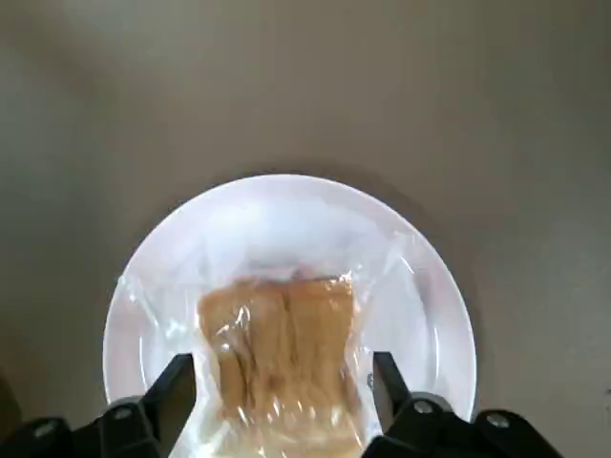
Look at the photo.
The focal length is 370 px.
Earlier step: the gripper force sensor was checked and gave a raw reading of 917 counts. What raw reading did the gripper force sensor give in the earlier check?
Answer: 917 counts.
Using depth, how far is the surface at (x=433, y=284) from the surface at (x=98, y=411)? I need it in mm. Just the number.
Answer: 202
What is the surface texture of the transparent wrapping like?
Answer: It is crinkled and glossy, with bright reflections.
Let me know the depth of the white plate at pixel (x=285, y=202). I need it in mm. Just the number.
Answer: 192
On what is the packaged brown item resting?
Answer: On a white plate.
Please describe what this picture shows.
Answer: A robot's gripper is positioned over a round white dish holding a light brown item in clear plastic packaging, set on a plain greyish-brown surface.
